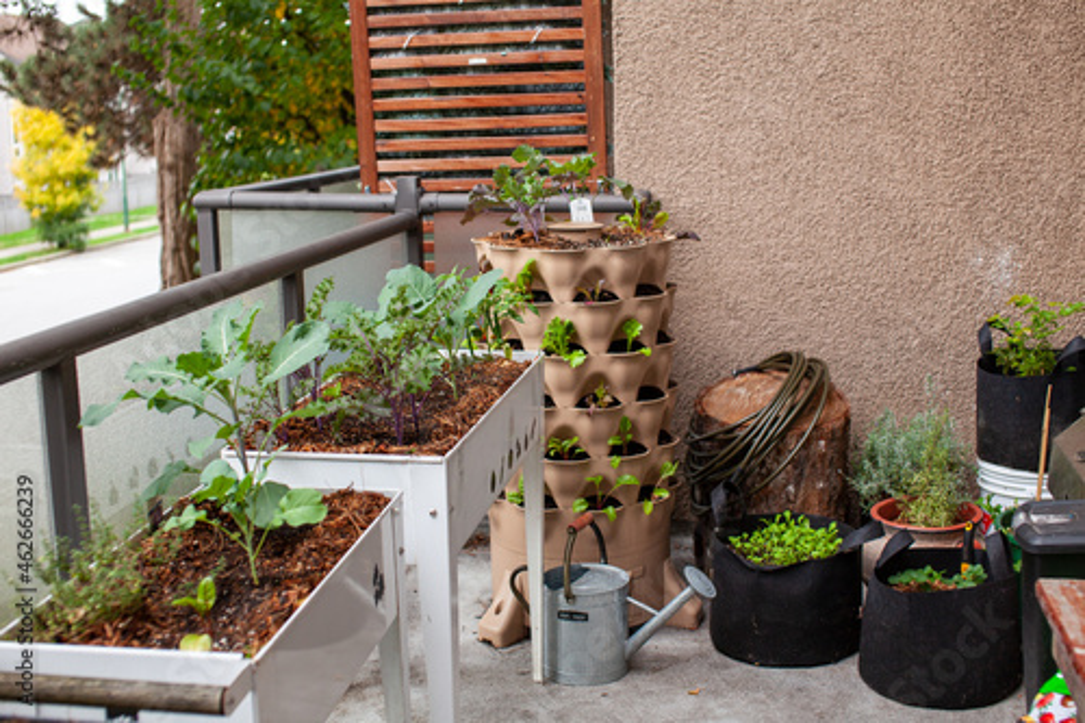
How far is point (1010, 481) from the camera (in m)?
4.359
